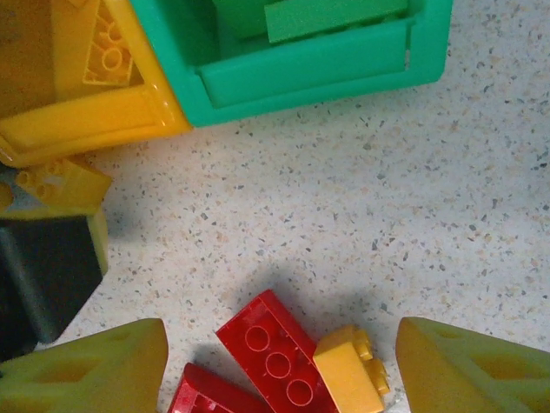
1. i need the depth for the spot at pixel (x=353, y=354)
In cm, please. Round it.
approximately 15cm
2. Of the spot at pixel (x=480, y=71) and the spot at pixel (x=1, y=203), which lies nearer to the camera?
the spot at pixel (x=480, y=71)
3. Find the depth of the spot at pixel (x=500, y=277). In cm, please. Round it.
approximately 16cm
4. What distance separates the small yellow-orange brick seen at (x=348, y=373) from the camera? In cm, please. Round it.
approximately 15cm
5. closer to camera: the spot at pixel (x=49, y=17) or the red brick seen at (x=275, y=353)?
the red brick seen at (x=275, y=353)
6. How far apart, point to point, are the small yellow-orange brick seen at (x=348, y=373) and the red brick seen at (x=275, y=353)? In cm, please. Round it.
approximately 4cm
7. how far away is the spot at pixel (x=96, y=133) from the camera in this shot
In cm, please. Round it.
approximately 18cm
